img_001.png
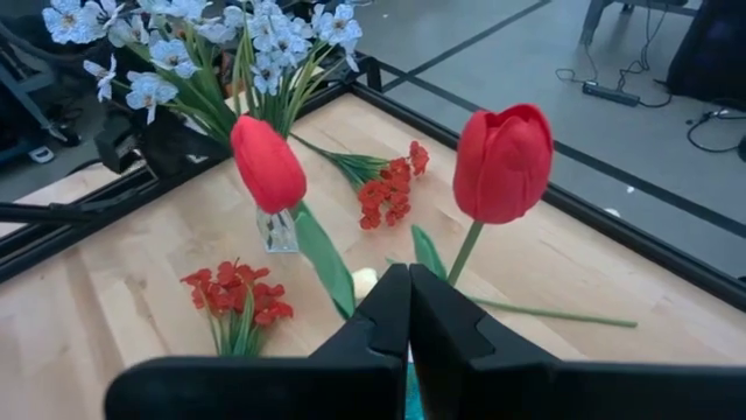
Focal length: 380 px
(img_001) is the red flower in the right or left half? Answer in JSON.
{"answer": "right"}
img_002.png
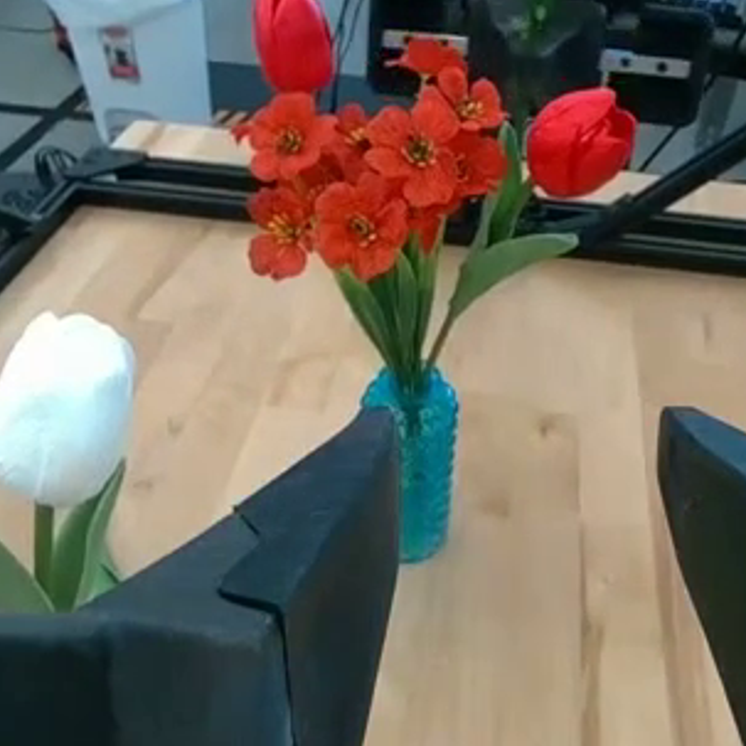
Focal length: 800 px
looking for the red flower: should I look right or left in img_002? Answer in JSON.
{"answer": "right"}
